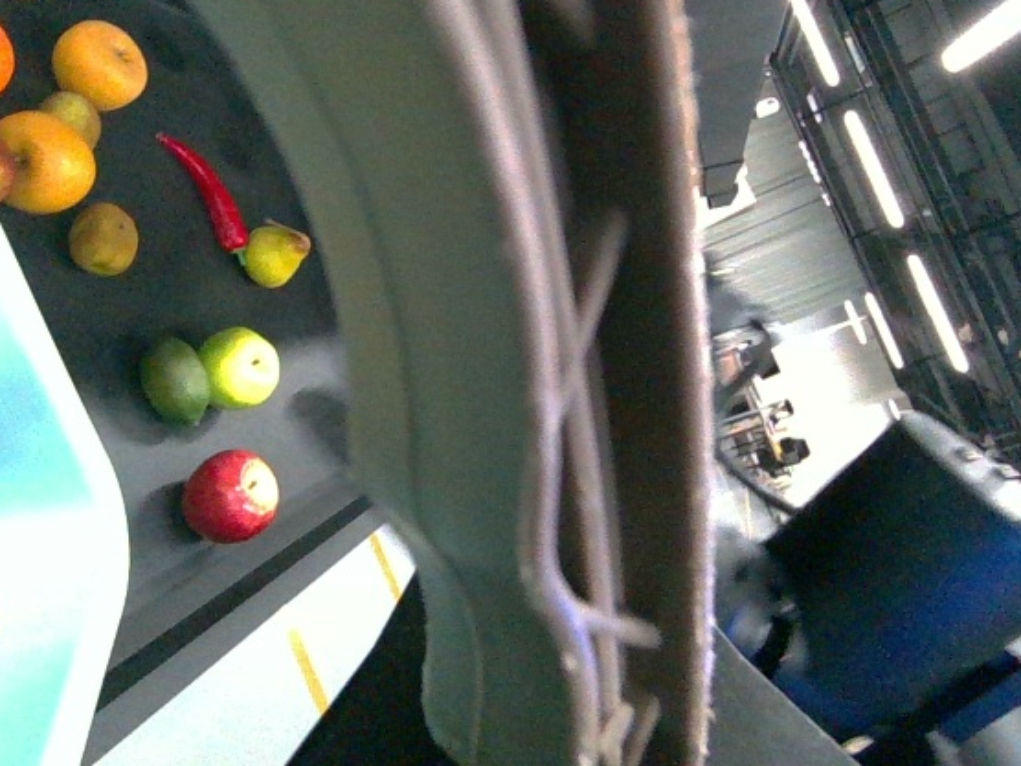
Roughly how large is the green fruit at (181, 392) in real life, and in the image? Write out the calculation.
True size ≈ 7.6 cm
Endpoints: (156, 343), (196, 422)
Size in pixels = √((196 - 156)² + (422 - 343)²) = 89 px
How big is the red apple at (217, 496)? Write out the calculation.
True size ≈ 7.8 cm
Endpoints: (182, 496), (278, 496)
Size in pixels = 278 - 182 = 96 px
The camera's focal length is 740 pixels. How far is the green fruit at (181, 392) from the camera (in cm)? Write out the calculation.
Distance from the camera = focal length · true size / size in pixels = 740 · 7.6 / 89 = 63.2 cm
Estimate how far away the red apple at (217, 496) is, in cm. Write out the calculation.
Distance from the camera = focal length · true size / size in pixels = 740 · 7.8 / 96 = 60.1 cm
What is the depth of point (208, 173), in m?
0.79
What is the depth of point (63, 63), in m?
0.65
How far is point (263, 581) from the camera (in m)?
0.63
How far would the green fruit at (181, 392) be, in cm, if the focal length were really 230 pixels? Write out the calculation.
Distance from the camera = focal length · true size / size in pixels = 230 · 7.6 / 89 = 19.6 cm
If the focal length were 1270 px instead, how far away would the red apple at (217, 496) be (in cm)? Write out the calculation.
Distance from the camera = focal length · true size / size in pixels = 1270 · 7.8 / 96 = 103.2 cm
